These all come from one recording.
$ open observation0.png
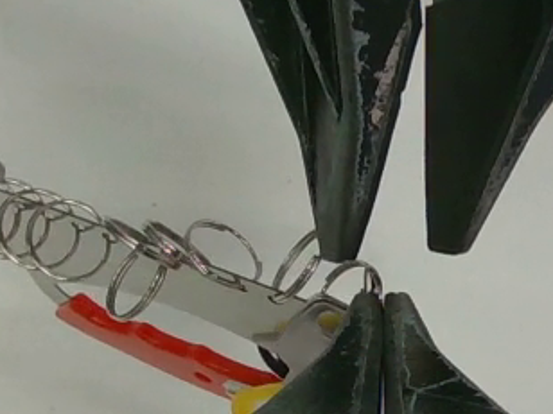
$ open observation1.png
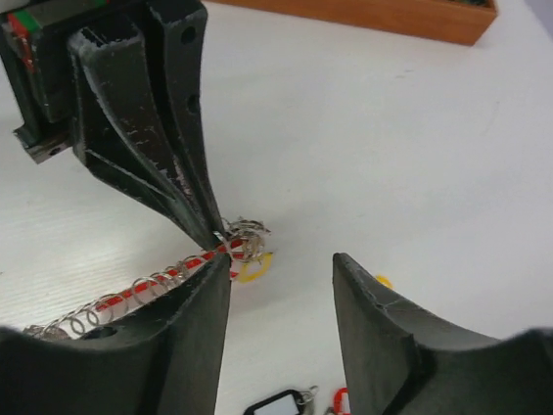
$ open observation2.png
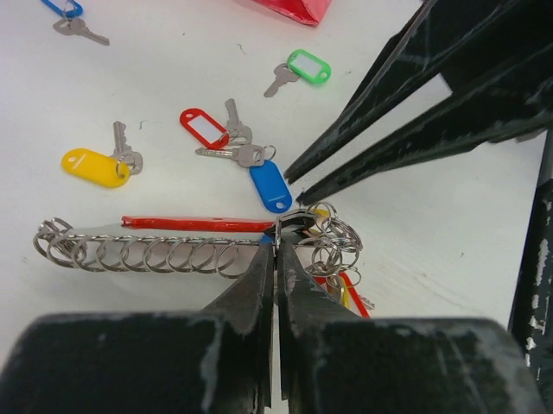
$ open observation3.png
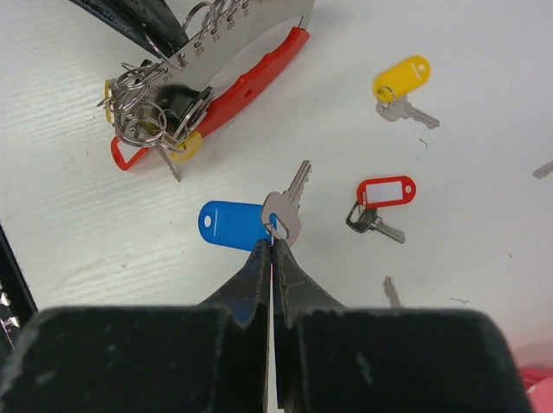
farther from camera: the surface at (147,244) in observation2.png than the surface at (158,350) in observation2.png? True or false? true
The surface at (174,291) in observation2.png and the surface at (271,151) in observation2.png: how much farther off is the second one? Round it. by 7cm
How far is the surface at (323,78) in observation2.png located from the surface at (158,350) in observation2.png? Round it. My estimate is 32cm.
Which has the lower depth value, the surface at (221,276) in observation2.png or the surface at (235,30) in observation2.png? The surface at (221,276) in observation2.png, I think.
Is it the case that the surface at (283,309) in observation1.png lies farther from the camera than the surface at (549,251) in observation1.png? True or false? false
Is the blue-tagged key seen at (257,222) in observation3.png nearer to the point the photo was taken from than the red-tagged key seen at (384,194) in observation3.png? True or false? true
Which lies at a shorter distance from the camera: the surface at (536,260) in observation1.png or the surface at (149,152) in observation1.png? The surface at (149,152) in observation1.png is the nearer one.
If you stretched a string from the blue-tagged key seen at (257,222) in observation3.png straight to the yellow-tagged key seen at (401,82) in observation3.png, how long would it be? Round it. About 17cm.
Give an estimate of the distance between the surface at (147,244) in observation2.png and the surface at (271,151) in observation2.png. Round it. About 12cm, straight-line.
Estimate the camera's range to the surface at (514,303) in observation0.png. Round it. Approximately 47cm.
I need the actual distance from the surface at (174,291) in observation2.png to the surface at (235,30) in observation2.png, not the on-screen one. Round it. My estimate is 28cm.
